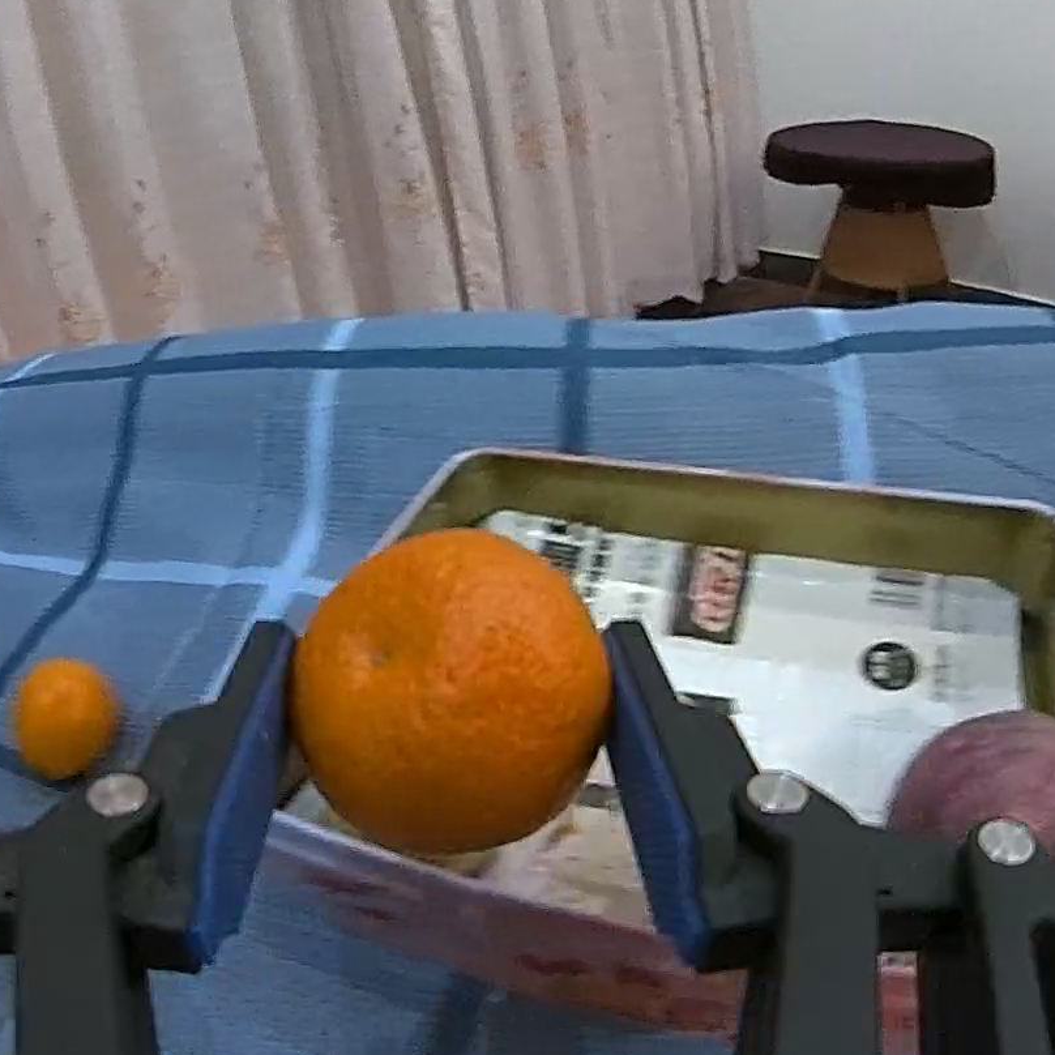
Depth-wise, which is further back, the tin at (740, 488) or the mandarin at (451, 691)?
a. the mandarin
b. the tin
b
